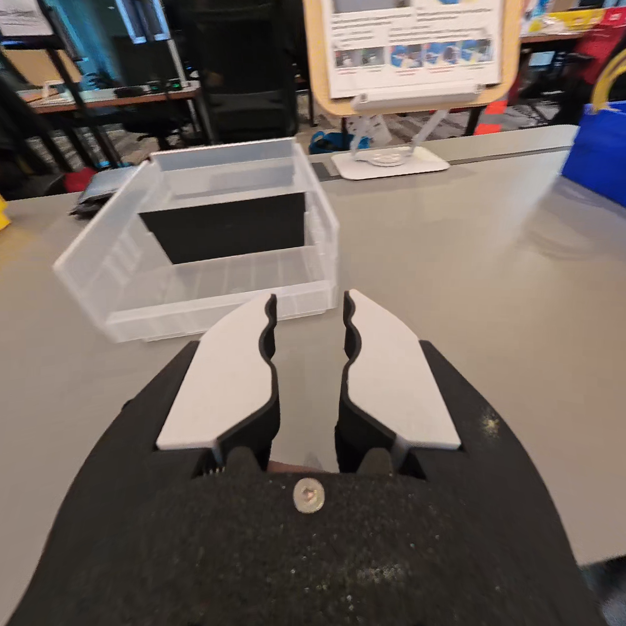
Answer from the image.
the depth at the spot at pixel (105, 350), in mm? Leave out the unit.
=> 266
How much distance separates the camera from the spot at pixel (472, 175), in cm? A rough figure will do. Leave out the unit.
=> 51
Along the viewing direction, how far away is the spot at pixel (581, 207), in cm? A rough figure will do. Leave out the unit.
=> 40
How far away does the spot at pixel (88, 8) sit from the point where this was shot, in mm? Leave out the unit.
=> 4272
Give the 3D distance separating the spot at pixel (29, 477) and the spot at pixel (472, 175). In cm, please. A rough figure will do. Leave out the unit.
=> 72
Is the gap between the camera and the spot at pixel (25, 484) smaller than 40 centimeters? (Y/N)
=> Y
